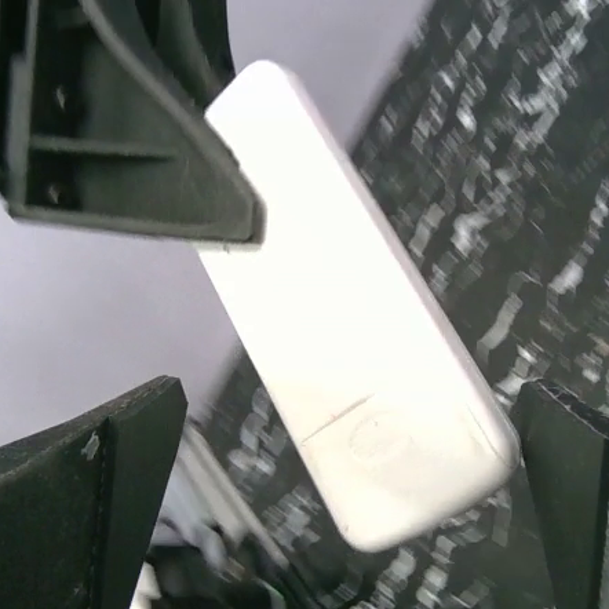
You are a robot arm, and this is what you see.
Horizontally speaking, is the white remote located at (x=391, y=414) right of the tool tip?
Yes
